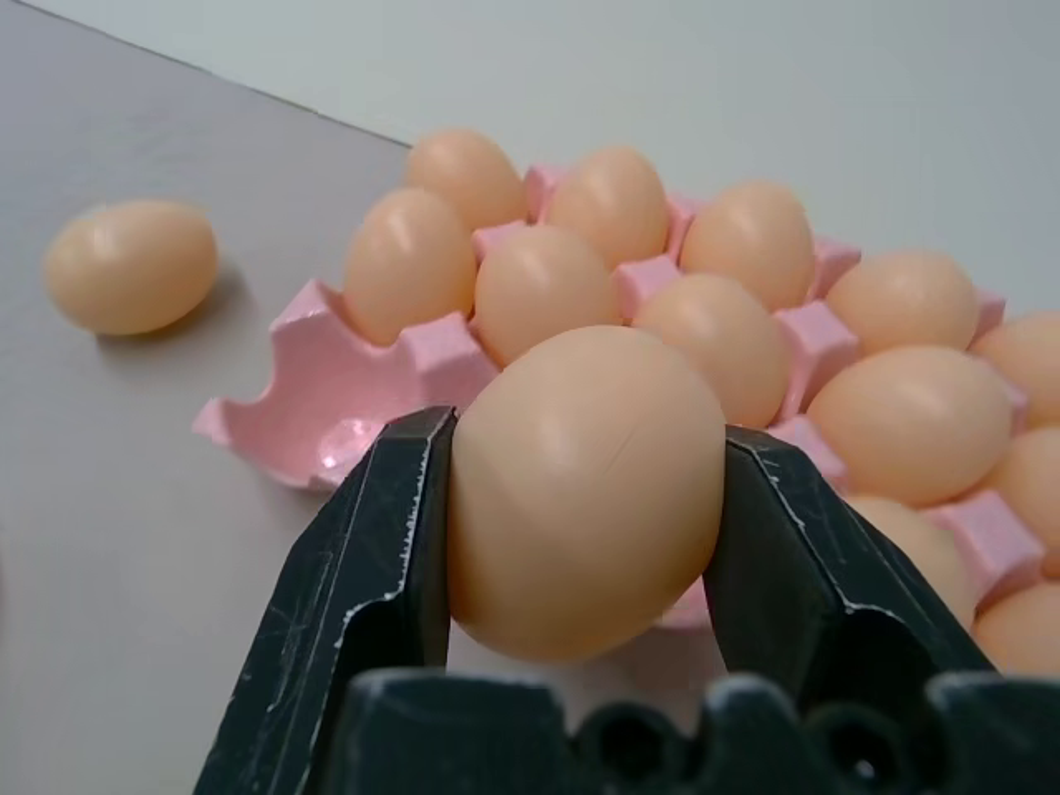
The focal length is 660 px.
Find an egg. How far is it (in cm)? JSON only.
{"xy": [587, 481], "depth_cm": 7.8}
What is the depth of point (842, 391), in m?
0.162
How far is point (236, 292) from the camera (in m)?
0.225
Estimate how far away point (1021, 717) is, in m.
0.055
